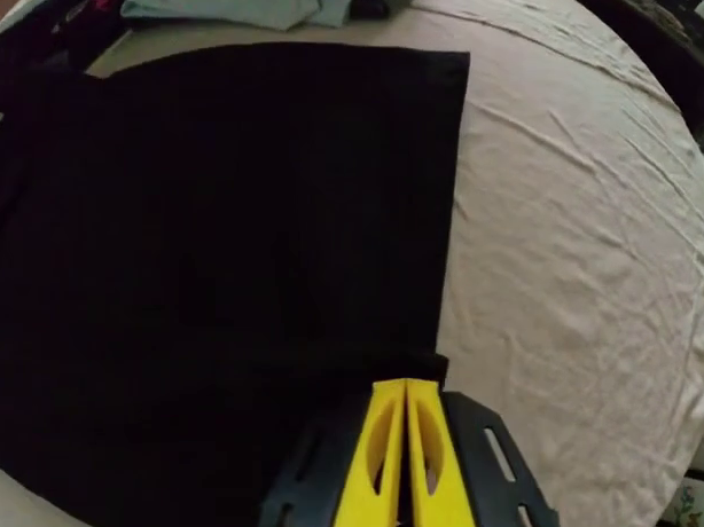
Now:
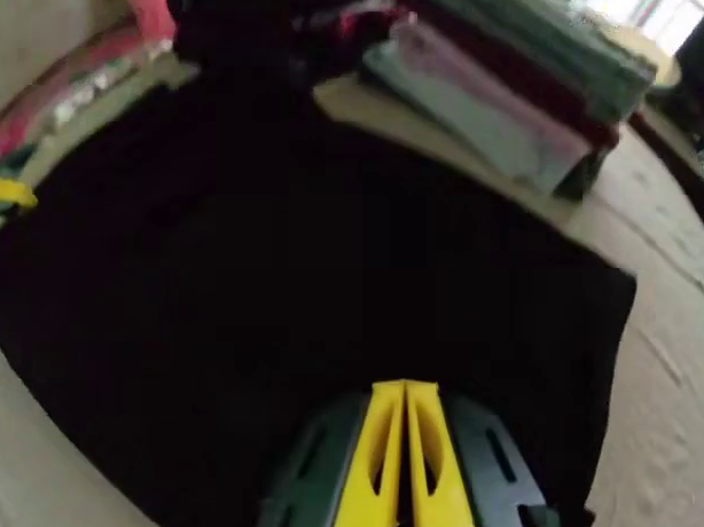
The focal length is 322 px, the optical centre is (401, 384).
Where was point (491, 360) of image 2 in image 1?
[258, 214]
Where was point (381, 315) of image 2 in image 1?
[136, 227]
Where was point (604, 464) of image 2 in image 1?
[473, 292]
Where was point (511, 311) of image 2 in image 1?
[280, 151]
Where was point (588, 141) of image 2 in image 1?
out of view
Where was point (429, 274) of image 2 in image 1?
[179, 162]
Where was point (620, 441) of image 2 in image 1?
[496, 256]
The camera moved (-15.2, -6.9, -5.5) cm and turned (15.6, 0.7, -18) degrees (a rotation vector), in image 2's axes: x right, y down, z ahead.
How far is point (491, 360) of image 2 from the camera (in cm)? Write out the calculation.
In image 1: (258, 214)
Lens distortion: too large to triangulate
Estimated depth ≈ 28.4 cm
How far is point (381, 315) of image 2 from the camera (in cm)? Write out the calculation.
In image 1: (136, 227)
Lens distortion: too large to triangulate
Estimated depth ≈ 27.1 cm
